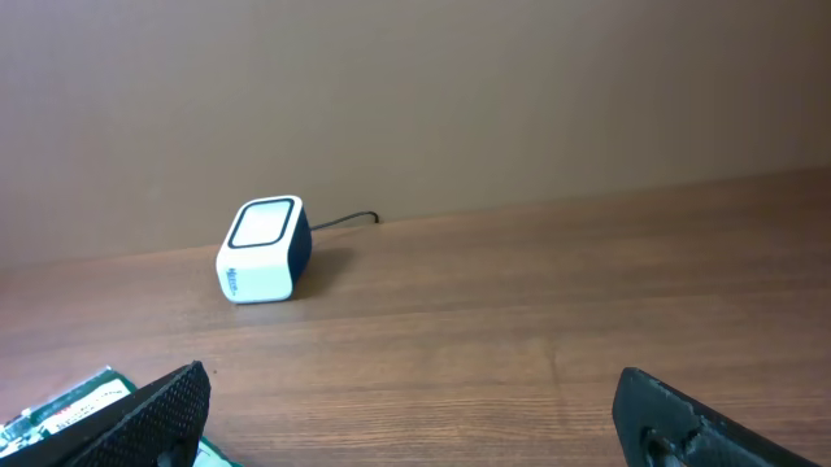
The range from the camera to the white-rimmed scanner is 19 in.
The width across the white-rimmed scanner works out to 4 in.
